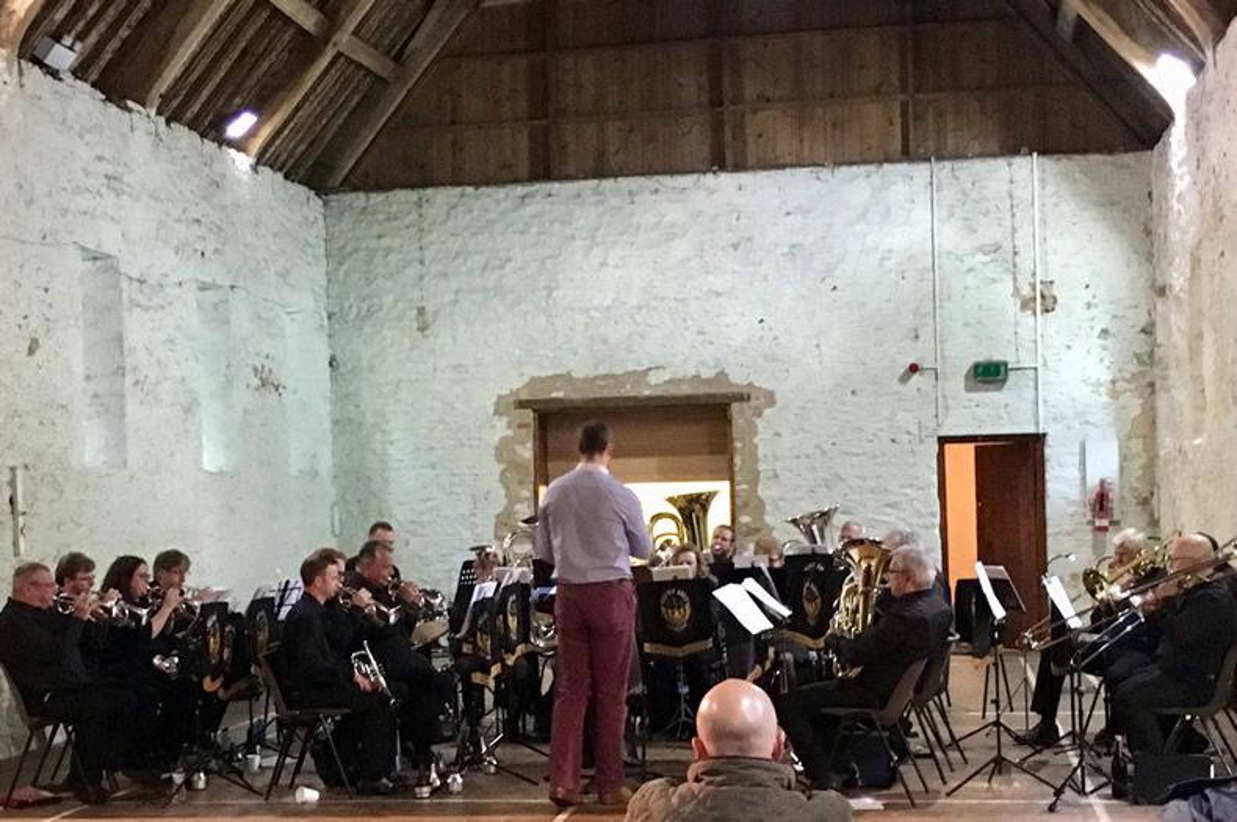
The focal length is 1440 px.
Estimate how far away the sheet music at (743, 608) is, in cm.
598.8
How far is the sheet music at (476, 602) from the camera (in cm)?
691.4
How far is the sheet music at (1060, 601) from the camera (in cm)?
718.4
